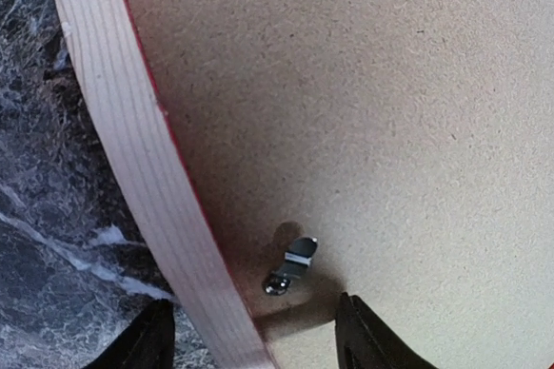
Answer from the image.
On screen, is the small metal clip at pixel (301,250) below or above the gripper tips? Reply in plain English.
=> In the frame, the small metal clip at pixel (301,250) is above the gripper tips.
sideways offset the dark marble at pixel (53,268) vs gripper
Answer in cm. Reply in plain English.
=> With respect to the gripper tips, the lateral displacement of the dark marble at pixel (53,268) is 7 cm left.
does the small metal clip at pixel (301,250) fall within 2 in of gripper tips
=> yes
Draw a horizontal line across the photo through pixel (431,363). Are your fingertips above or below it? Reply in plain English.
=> The fingertips appear above pixel (431,363) in the photo.
